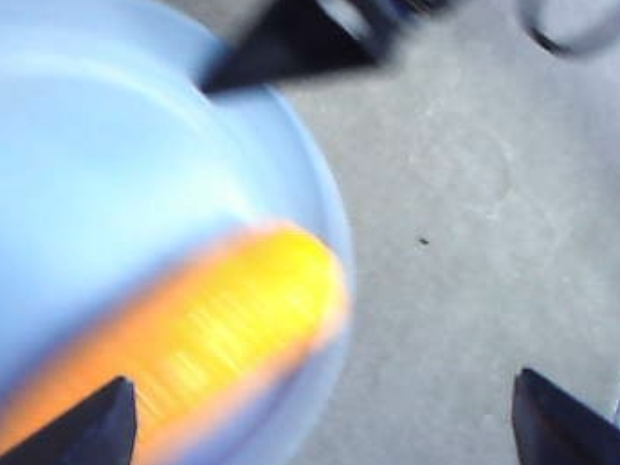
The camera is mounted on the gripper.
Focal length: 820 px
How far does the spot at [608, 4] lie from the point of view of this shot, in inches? About 22.6 in from the camera.
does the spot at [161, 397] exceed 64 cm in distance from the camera Nope
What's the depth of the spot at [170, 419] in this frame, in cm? Close to 28.7 cm.
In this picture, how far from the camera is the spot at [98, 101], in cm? Approximately 33.5 cm.
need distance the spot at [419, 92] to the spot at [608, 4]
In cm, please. roughly 19.8 cm
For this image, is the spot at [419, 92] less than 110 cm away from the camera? Yep
